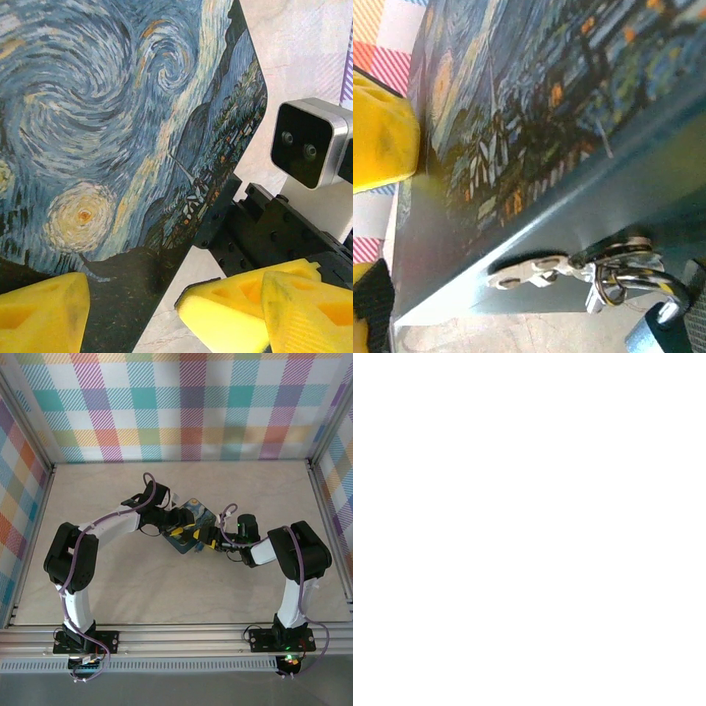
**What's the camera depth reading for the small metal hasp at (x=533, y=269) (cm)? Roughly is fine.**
8 centimeters

